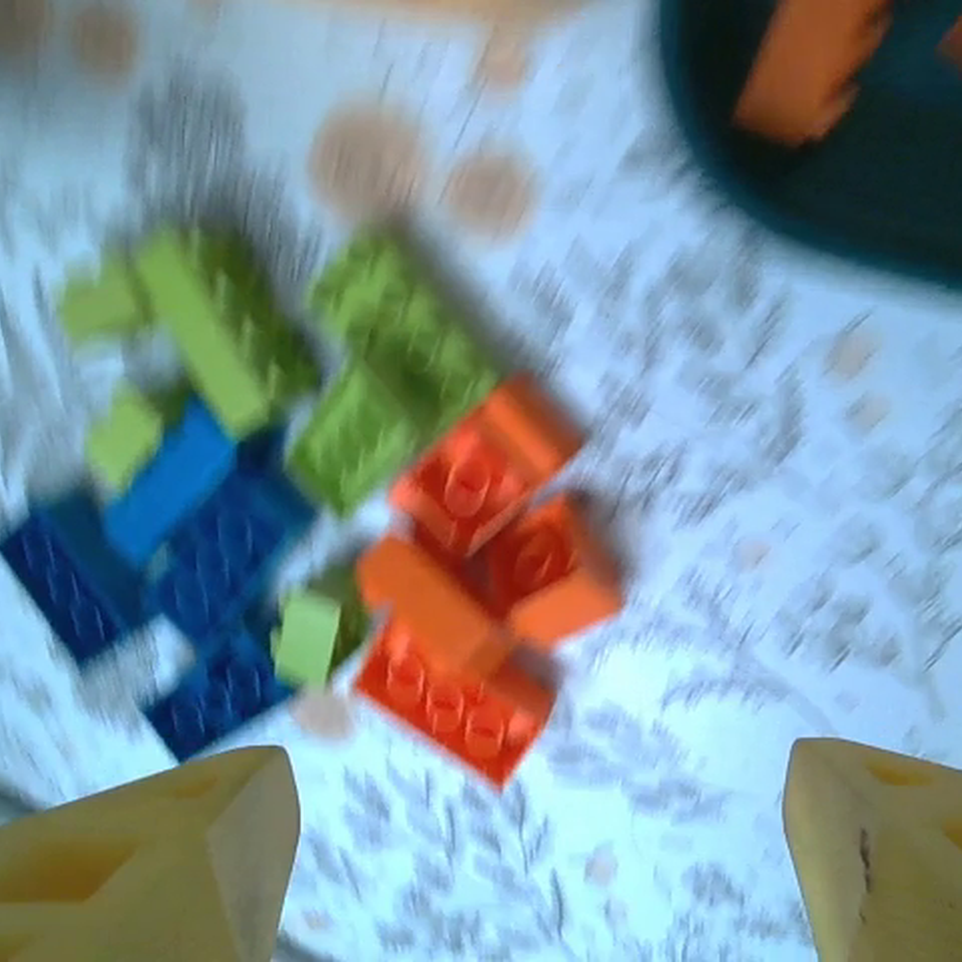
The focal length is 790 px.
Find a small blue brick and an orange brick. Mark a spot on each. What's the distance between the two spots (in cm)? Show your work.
Small blue brick: pixel (193, 459), depth ≈ 25.4 cm
Orange brick: pixel (550, 572), depth ≈ 23.9 cm
Difference across the image ≈ 12.1 cm
Depth difference = 25.4 − 23.9 = 1.5 cm
Distance = √(difference across the image² + depth difference²) = √(12.1² + 1.5²) = 12.2 cm
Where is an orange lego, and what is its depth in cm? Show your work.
Location: (816, 45)
Opposite edges: (762, 40), (850, 79)
Apparent size = √((850 − 762)² + (79 − 40)²) = 96 px
Real size ≈ 2.4 cm
Distance = focal length × real size ÷ apparent size = 790 × 2.4 ÷ 96 = 19.8 cm
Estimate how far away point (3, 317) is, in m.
0.298
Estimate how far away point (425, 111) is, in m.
0.242
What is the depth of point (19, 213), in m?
0.286
